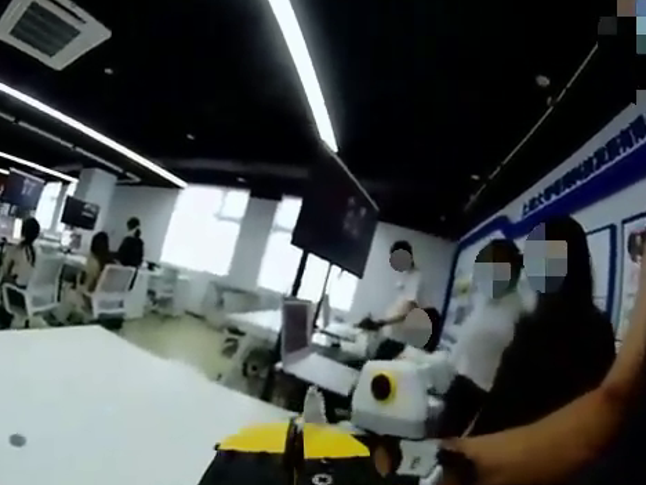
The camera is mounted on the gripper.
The nearer to the camera, of point (170, 246) and point (316, 202), is point (316, 202).
The distance from point (260, 177) to point (276, 314) is 7.8 feet.
The camera sees point (449, 290) at a depth of 13.2 feet.
Looking through the camera, point (343, 292) is about 14.1 feet away.
Between point (260, 177) and point (271, 324), the lens is nearest to point (271, 324).
Measured in 3D, the distance from point (449, 290) to point (316, 202) is 12.3 feet.
